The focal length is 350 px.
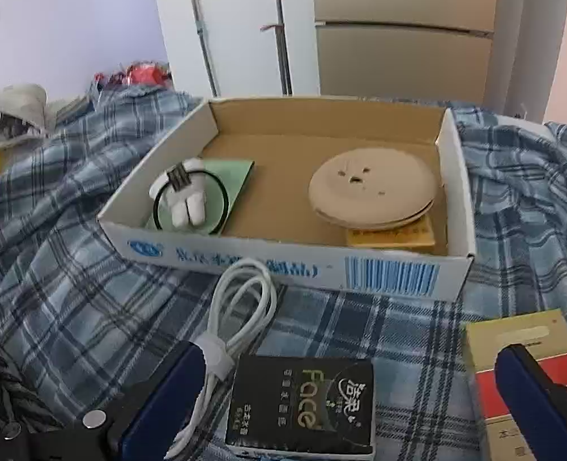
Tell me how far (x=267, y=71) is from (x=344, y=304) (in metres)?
1.61

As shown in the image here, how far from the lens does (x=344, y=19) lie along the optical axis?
0.87m

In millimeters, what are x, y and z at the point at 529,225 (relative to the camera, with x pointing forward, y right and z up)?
(213, 182, 6)

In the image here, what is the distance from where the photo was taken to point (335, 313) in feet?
0.63

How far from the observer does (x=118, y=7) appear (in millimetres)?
2467

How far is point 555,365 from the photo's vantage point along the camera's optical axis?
113mm

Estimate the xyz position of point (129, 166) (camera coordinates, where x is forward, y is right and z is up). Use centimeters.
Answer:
(33.6, -16.3, 6.7)

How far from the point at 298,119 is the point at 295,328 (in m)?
0.21

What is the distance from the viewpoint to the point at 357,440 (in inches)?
4.70

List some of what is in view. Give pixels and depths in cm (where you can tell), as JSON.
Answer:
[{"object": "black tissue pack", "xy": [302, 404], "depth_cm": 13.6}, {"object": "red-gold carton", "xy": [512, 330], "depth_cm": 13.7}, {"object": "coiled white cable", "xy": [241, 314]}, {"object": "open cardboard box", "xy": [291, 263], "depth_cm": 19.0}, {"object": "blue plaid shirt", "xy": [65, 297], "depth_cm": 22.4}, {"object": "black hair band", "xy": [178, 176]}]

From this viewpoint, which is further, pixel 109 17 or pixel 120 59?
pixel 120 59

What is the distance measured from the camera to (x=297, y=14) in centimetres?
133.9

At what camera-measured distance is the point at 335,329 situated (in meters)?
0.19

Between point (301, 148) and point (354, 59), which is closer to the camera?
point (301, 148)

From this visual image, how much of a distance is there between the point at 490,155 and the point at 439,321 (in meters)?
0.18

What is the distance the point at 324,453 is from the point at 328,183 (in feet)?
0.52

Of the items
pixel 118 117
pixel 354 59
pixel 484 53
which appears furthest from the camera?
pixel 354 59

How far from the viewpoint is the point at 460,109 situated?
35.9 cm
